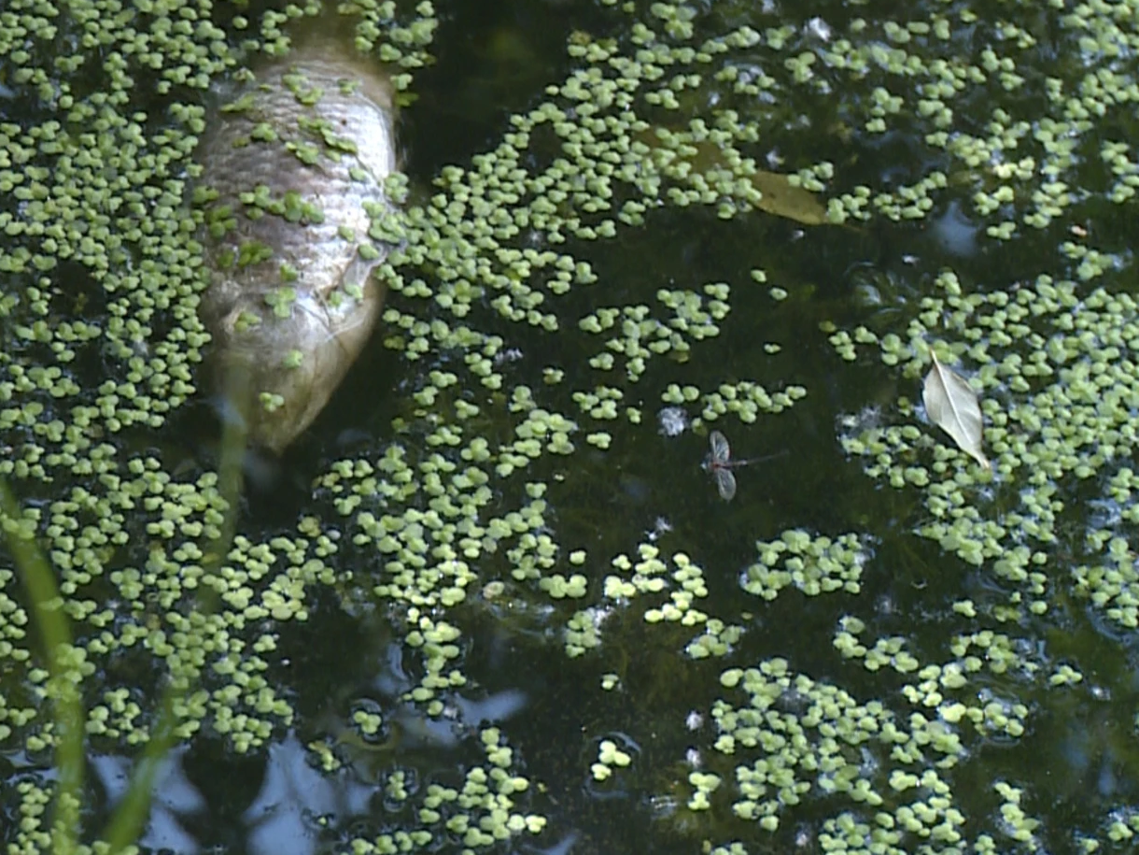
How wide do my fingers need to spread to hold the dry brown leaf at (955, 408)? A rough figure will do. 15 mm
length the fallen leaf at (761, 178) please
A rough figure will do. 64 mm
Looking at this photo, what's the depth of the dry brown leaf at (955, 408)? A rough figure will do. 689 mm
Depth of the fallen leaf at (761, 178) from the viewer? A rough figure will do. 735 mm
